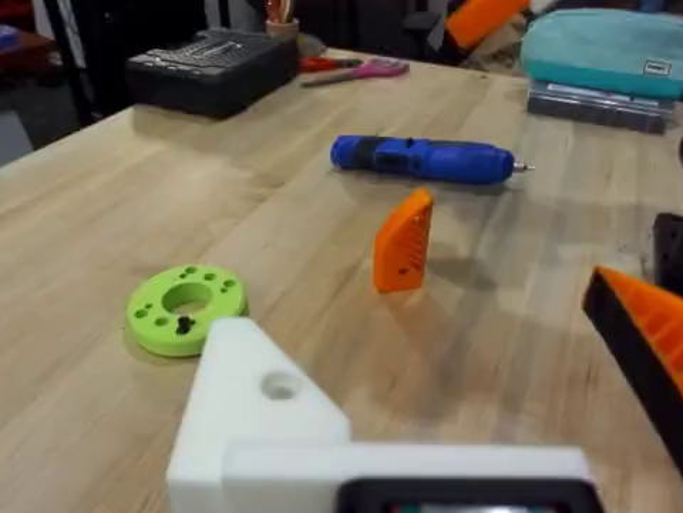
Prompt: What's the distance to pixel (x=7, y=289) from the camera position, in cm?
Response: 43.6 centimetres

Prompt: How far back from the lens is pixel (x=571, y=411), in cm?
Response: 34.7 centimetres

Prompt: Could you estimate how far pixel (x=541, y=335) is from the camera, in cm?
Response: 40.3 centimetres

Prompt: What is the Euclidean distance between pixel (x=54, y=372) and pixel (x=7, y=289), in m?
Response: 0.116 metres

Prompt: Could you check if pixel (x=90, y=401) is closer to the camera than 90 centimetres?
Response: Yep

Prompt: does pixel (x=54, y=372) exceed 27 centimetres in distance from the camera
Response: Yep

